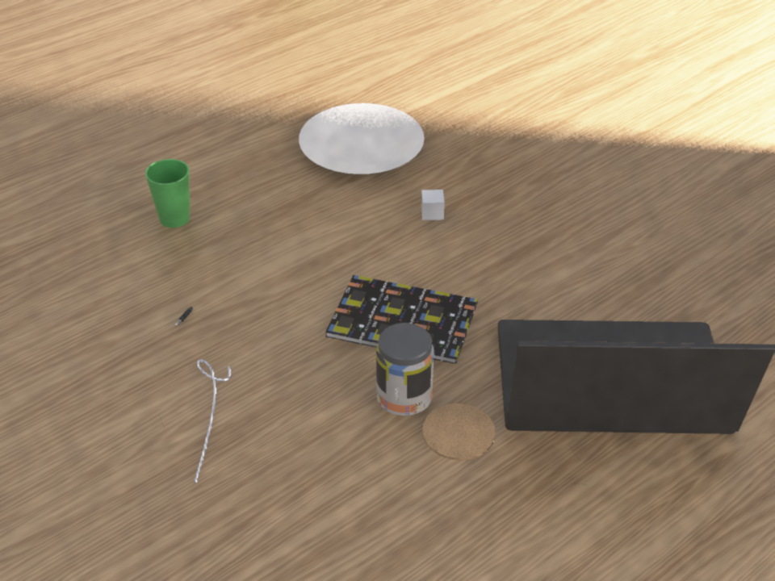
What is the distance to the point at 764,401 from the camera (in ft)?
5.290

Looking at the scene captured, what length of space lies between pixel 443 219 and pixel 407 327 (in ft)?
1.321

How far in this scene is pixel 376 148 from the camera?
2.071 m

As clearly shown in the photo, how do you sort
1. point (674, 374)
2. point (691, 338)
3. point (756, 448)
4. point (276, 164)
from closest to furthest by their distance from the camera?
point (674, 374) → point (756, 448) → point (691, 338) → point (276, 164)

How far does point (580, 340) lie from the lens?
168.7cm

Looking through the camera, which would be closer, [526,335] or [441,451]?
[441,451]

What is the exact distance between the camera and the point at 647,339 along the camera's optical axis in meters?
1.689

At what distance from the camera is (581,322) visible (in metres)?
1.716

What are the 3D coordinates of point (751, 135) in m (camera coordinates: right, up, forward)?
(0.669, 0.285, 2.111)

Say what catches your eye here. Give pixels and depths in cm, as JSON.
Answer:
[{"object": "jar", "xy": [404, 369], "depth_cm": 152.7}]

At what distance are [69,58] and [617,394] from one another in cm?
138.6

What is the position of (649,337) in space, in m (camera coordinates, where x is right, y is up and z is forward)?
(0.385, -0.069, 1.691)

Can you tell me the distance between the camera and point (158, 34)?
238.9 cm

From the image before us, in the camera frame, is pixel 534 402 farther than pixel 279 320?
No

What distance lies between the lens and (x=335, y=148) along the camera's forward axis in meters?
2.071

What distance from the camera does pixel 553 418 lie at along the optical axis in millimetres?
1542

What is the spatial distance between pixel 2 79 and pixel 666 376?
1.461 m

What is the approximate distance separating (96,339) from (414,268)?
1.646ft
